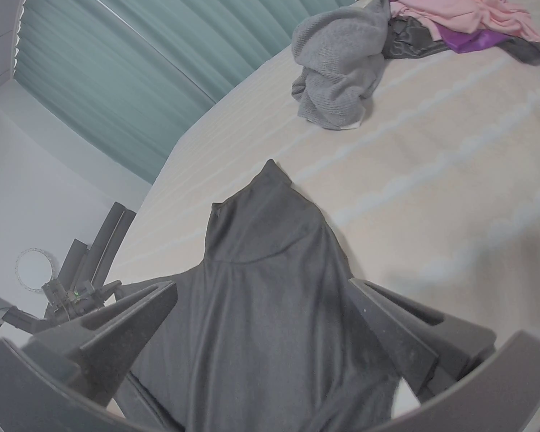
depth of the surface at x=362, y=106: 222 mm
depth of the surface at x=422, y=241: 120 mm
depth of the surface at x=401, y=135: 166 mm
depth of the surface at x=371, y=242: 147 mm
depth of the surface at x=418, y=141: 151 mm
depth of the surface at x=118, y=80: 1034 mm
